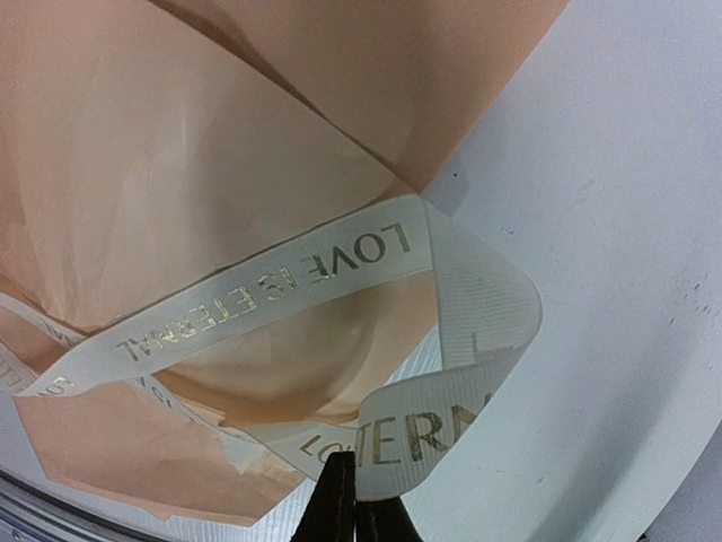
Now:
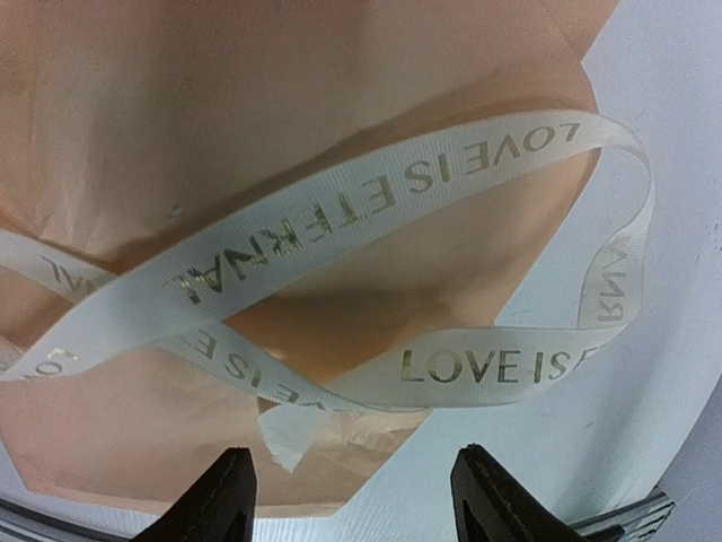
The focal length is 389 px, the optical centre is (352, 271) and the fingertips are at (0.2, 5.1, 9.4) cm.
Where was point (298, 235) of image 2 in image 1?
[193, 324]
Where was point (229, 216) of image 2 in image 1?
[151, 307]
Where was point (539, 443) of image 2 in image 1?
[473, 495]
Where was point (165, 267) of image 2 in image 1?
[115, 335]
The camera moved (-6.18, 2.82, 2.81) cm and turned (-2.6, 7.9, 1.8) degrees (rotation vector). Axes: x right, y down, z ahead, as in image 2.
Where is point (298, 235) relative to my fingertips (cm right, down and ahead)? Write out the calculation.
Same point in image 1: (193, 324)
Lens distortion: too large to triangulate
Estimated depth ≈ 9.6 cm
Right of the camera = (x - centre x) · depth / focal length = (298 - 352) · 9.6 / 389 = -1.3 cm
Down from the camera = (y - centre y) · depth / focal length = (235 - 271) · 9.6 / 389 = -0.9 cm
Offset = (right, down, depth) - fingertips = (-1.3, -0.9, 9.6) - (0.2, 5.1, 9.4) = (-1.5, -6.0, 0.2) cm
Would closing now pinch that exact spot? no
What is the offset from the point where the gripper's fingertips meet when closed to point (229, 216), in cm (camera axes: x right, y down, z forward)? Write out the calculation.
Same point in image 1: (151, 307)
Lens distortion: too large to triangulate
Estimated depth ≈ 8.9 cm
Right of the camera = (x - centre x) · depth / focal length = (229 - 352) · 8.9 / 389 = -2.8 cm
Down from the camera = (y - centre y) · depth / focal length = (216 - 271) · 8.9 / 389 = -1.3 cm
Offset = (right, down, depth) - fingertips = (-2.8, -1.3, 8.9) - (0.2, 5.1, 9.4) = (-3.0, -6.4, -0.5) cm
Would closing now pinch that exact spot? no
